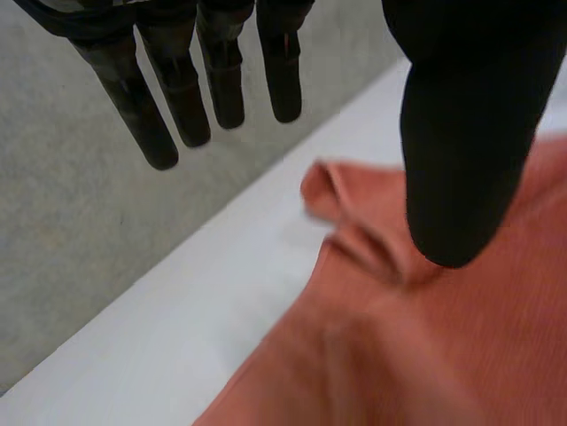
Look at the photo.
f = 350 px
What's the depth of the spot at (x=104, y=216) in this frame?
A) 0.59 m
B) 0.37 m
A)
Are the camera and the spot at (x=64, y=139) separated by more than 0.43 m?
A) Yes
B) No
A)
Determine the distance from the spot at (x=279, y=128) to the spot at (x=220, y=171).
A) 0.16 m
B) 0.30 m
A)
Using depth, how far is the spot at (x=64, y=139) from the spot at (x=356, y=223)?
A) 0.96 m
B) 0.47 m
C) 1.96 m
D) 3.98 m
B)
How far is the spot at (x=220, y=171) from me, looking through this camera?
A) 0.19 m
B) 0.29 m
C) 0.44 m
D) 0.67 m
D)
Measured from the camera, is the spot at (x=129, y=207) farther than the spot at (x=356, y=223)?
A) No
B) Yes
B)
Estimate how far from the lens the spot at (x=279, y=128) is.
A) 0.37 m
B) 0.72 m
C) 0.10 m
D) 0.19 m
B)
Q: distance between the spot at (x=92, y=343) and the spot at (x=129, y=207)?
A) 0.23 m
B) 0.72 m
C) 0.40 m
D) 1.28 m
A)
